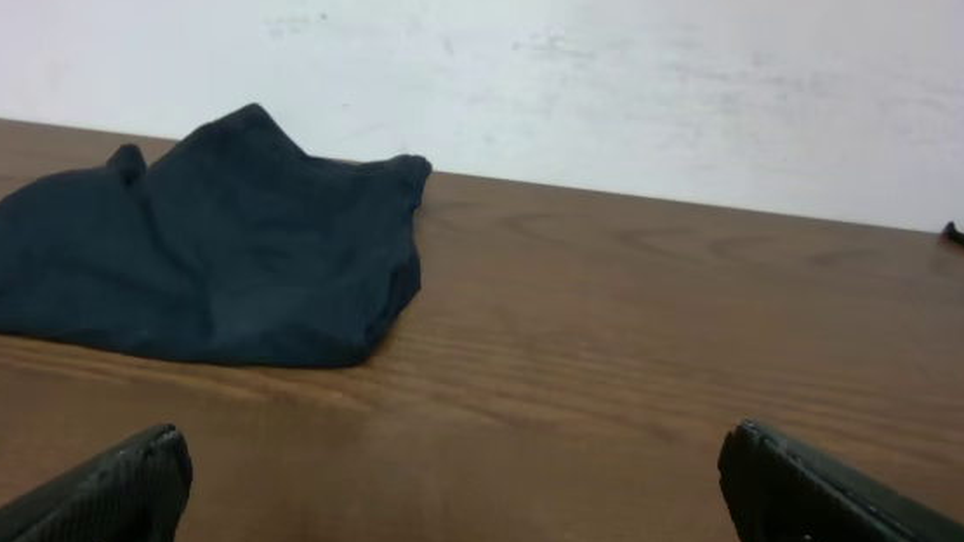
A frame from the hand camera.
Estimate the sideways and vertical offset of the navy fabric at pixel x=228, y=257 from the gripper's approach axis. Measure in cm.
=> left: 15.0 cm, down: 9.3 cm
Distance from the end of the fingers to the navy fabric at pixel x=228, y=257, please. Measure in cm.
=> 31.3 cm
